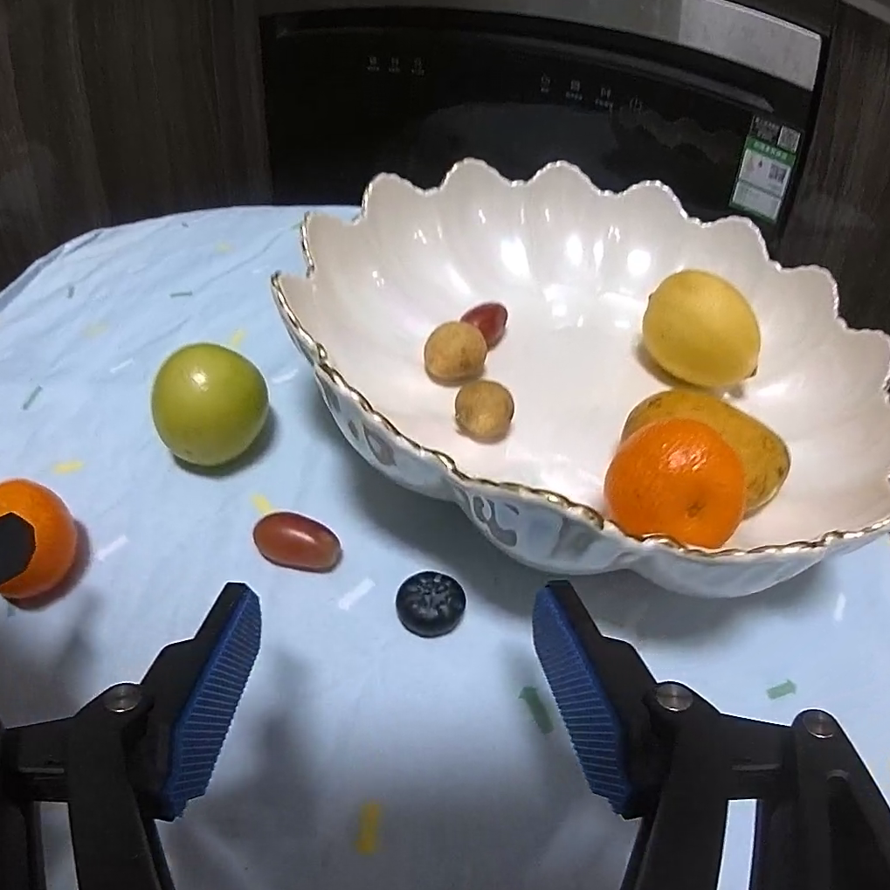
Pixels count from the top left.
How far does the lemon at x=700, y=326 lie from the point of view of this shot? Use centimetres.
It's 21.3 cm away.
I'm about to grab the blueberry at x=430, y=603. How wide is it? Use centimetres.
It measures about 2.2 cm.
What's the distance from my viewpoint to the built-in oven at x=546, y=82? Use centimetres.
The depth is 38.4 cm.
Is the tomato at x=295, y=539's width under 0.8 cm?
no
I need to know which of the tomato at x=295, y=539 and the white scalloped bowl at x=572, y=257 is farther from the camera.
My answer is the white scalloped bowl.
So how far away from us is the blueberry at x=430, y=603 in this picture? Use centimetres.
Approximately 16.3 cm.
